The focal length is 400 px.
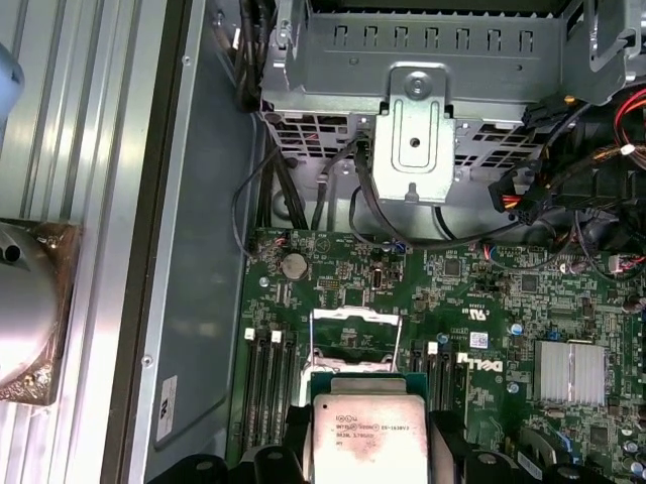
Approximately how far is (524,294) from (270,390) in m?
0.208

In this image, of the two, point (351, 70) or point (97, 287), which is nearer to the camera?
point (351, 70)

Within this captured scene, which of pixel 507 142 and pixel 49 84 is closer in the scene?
pixel 507 142

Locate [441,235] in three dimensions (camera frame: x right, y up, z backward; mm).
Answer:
(96, 10, -323)

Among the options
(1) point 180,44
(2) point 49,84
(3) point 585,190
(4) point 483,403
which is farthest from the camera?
(2) point 49,84

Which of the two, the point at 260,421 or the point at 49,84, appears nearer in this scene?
the point at 260,421

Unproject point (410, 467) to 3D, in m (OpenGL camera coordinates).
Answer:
(0.029, -0.073, -0.132)

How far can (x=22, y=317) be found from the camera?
314mm

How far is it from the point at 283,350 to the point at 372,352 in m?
0.069

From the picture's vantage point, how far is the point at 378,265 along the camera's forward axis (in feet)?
1.019

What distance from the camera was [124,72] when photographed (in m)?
0.377

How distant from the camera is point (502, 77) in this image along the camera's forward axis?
23.8 centimetres

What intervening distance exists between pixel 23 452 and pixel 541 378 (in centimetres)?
42.9

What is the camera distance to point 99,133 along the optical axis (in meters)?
0.371

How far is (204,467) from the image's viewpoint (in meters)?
0.096

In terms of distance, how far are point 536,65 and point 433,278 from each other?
15.8cm

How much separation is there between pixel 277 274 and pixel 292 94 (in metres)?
0.138

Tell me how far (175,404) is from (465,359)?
0.638 feet

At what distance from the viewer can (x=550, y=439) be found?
0.244m

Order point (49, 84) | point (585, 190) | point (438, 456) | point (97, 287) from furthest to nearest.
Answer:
point (49, 84) > point (97, 287) > point (585, 190) > point (438, 456)

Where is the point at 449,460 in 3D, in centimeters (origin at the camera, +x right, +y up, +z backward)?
(3.5, -5.9, -11.0)

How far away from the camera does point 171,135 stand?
17.9 cm

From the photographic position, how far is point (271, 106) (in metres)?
0.252
